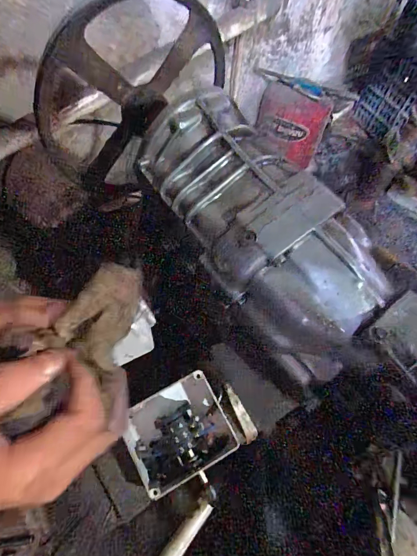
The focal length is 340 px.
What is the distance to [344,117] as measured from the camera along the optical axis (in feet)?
5.251

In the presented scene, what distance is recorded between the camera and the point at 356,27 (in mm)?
1394

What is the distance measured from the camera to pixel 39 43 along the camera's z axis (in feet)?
2.617

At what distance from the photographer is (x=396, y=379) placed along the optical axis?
38.9 cm

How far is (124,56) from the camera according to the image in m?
0.974

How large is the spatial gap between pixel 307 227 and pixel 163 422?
0.313 m

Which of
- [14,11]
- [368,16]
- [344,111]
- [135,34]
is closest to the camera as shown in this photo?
[14,11]

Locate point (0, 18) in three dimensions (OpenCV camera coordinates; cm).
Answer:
(-45.7, -57.0, 74.4)

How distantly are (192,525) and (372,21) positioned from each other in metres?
1.754

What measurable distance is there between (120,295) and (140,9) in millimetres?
950

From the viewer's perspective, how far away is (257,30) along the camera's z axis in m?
1.152

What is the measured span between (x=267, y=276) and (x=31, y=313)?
0.255m

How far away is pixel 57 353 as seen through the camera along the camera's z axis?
20.0 cm

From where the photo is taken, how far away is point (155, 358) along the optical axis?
447mm

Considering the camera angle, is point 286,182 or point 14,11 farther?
point 14,11

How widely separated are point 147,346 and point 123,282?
106 millimetres

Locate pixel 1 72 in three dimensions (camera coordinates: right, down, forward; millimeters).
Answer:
(-509, -506, 833)

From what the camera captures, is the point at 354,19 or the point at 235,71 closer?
the point at 235,71

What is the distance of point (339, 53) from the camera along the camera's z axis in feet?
4.828

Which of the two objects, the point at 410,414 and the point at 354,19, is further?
the point at 354,19

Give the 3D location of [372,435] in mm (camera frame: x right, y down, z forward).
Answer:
(196, 189, 405)

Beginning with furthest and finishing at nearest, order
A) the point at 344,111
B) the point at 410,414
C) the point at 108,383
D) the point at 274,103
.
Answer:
the point at 344,111 > the point at 274,103 > the point at 410,414 > the point at 108,383

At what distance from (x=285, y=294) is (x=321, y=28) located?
140.6 cm
